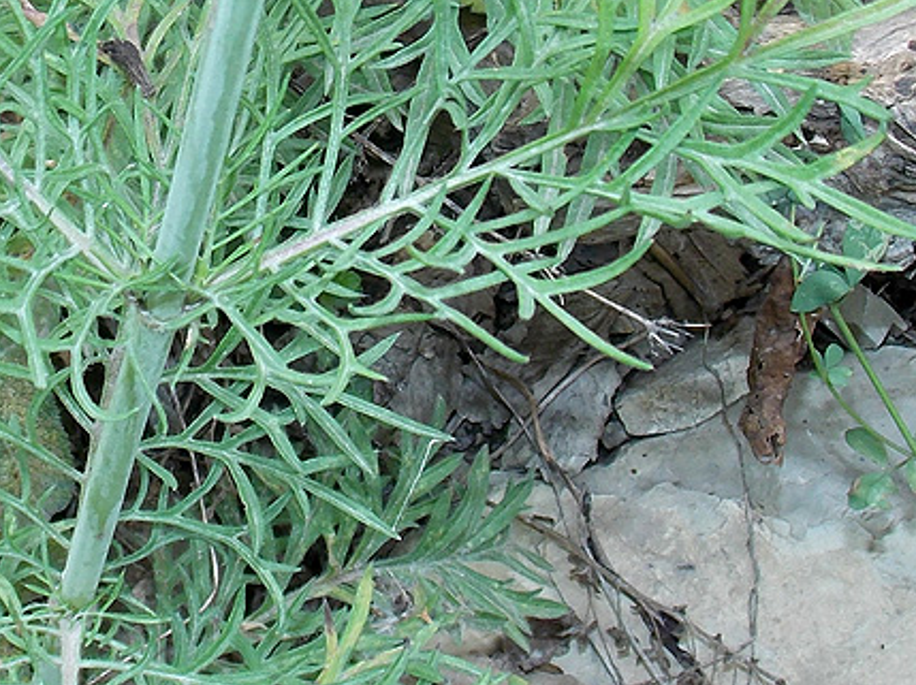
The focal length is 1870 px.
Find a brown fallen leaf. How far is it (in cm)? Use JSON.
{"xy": [771, 368], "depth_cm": 51.2}
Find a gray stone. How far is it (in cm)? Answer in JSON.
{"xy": [818, 575], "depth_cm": 51.1}
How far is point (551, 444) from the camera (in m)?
0.53
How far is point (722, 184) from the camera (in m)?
0.33
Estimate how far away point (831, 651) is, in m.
0.51
